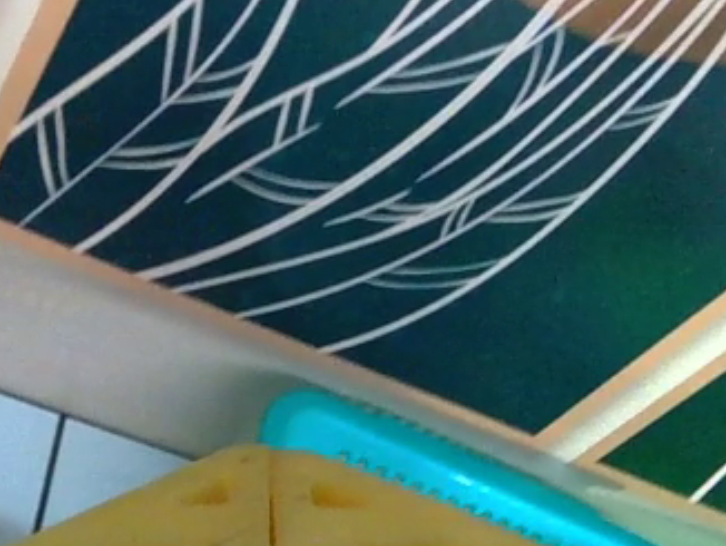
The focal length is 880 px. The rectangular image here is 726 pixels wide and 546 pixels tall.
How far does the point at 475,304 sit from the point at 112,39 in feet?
0.67

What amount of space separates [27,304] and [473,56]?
0.23 m

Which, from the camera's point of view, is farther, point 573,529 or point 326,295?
point 573,529

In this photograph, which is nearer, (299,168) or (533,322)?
(299,168)

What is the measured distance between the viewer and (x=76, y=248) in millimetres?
377

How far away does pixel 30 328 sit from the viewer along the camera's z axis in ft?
1.35

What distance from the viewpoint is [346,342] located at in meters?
0.43

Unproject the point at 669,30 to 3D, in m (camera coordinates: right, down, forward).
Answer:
(0.109, -0.087, 0.322)

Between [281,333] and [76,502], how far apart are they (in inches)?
5.16

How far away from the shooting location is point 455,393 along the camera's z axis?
46.2 cm

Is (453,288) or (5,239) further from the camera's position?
(453,288)

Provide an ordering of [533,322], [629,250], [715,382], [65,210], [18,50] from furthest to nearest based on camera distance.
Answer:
[715,382], [533,322], [629,250], [65,210], [18,50]

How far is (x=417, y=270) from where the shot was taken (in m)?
0.40

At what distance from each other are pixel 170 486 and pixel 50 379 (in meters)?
0.38

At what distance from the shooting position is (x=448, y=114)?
1.120ft

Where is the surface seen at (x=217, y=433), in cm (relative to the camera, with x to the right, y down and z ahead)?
(-7.9, 8.5, 47.7)

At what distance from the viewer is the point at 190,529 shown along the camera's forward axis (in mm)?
75

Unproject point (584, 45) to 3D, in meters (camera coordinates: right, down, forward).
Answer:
(0.080, -0.083, 0.325)

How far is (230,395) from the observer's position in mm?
454

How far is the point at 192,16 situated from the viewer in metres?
0.30

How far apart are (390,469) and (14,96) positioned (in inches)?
9.71

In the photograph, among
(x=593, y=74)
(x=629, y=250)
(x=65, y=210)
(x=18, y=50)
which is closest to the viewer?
(x=18, y=50)

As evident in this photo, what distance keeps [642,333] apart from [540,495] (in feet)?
0.33
